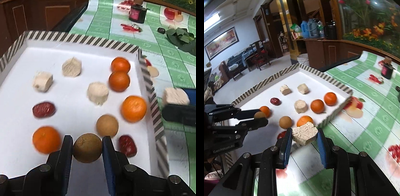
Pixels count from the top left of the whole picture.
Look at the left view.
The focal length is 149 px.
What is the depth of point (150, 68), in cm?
27.0
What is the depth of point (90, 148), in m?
0.11
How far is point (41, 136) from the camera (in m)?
0.14
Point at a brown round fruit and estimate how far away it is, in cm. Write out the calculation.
Location: (107, 125)
Opposite edges: (95, 124), (118, 126)
Size in the image = √((118 − 95)² + (126 − 124)²) = 23 px
Actual size ≈ 2.5 cm
Depth = focal length × actual size ÷ size in the image = 149 × 2.5 ÷ 23 = 16.2 cm
